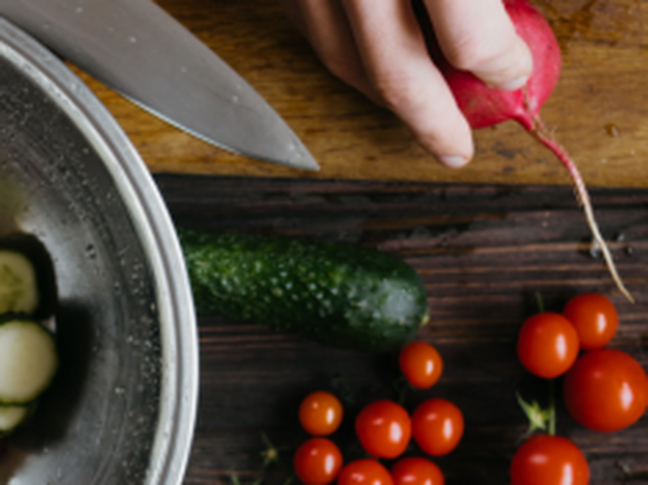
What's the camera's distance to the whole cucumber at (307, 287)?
Roughly 45.6 centimeters.
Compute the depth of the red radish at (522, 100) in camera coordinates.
Roughly 43.0 centimeters.
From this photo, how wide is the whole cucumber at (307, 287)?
Roughly 3.7 centimeters.
